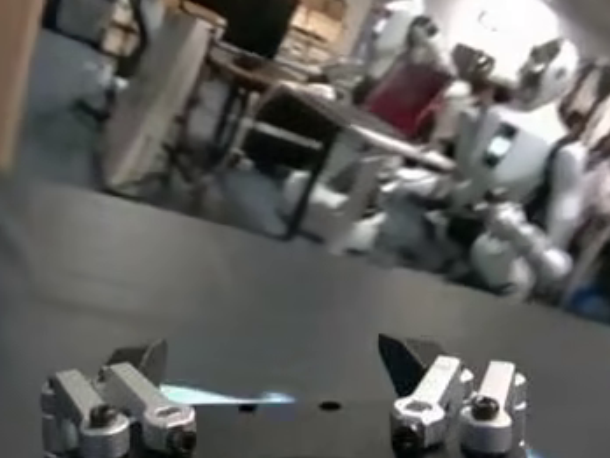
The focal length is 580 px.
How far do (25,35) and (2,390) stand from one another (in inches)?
46.22

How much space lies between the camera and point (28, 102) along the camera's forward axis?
127.59 inches

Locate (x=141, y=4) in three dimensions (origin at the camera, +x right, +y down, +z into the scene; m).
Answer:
(-0.993, -1.355, 3.363)

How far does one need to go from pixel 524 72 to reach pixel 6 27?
62.86 inches

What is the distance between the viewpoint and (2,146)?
1.315 m

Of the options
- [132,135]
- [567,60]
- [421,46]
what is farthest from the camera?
[421,46]

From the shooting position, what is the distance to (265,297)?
0.490 meters

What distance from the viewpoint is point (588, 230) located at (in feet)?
12.708

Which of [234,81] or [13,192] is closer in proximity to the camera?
[13,192]

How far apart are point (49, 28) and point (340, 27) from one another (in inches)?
125.92

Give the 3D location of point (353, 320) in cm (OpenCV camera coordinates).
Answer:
(4.2, 8.1, 52.3)

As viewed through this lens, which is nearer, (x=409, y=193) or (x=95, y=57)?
(x=409, y=193)

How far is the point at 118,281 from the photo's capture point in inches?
16.33

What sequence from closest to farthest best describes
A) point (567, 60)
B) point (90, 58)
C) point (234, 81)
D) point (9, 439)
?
1. point (9, 439)
2. point (567, 60)
3. point (234, 81)
4. point (90, 58)

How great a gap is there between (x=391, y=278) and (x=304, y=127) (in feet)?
11.519

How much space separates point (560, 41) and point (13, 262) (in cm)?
196.1

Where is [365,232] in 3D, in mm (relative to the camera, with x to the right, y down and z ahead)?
(317, 17, 3150)

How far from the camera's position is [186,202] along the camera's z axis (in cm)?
240.6

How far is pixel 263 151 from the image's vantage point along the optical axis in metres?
4.078

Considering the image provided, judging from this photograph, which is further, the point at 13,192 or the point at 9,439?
the point at 13,192

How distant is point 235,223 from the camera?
293.0cm

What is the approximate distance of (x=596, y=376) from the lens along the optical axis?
65.4cm

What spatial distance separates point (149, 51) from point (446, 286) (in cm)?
246.6
